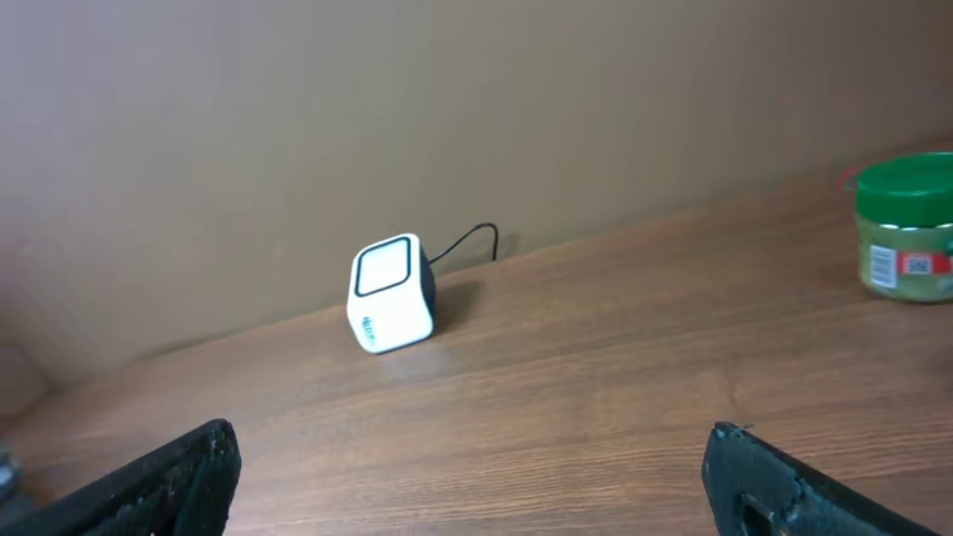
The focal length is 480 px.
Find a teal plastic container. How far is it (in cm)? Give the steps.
Position in the image: (904, 186)
Endpoints: (904, 157), (904, 300)
Apparent span = 300 - 157 = 143 px
Actual span ≈ 9.9 cm
Depth = focal length · actual span / apparent span = 480 · 9.9 / 143 = 33.2 cm
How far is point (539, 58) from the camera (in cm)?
55.2
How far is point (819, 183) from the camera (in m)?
0.517
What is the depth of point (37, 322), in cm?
84.8
